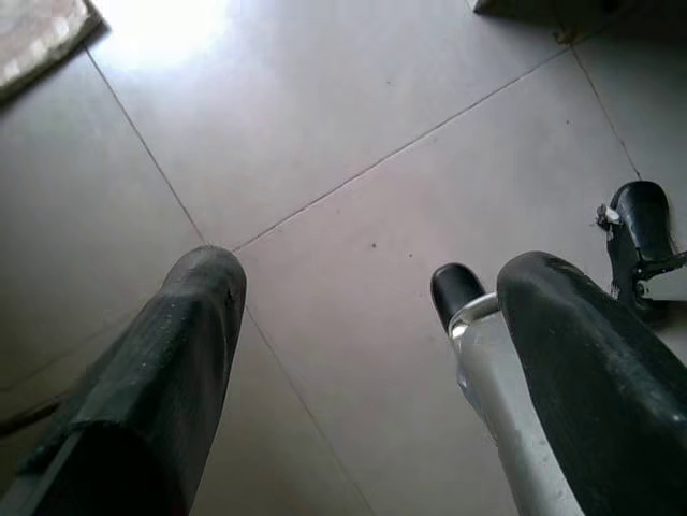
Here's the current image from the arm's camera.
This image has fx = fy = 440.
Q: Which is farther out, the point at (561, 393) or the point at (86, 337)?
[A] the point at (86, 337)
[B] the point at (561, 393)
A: A
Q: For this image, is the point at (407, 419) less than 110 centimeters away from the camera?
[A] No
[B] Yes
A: B
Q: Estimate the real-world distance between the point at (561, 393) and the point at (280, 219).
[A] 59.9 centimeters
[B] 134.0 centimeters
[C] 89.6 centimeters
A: A
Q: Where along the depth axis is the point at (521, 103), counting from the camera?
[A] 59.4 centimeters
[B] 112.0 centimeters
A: A
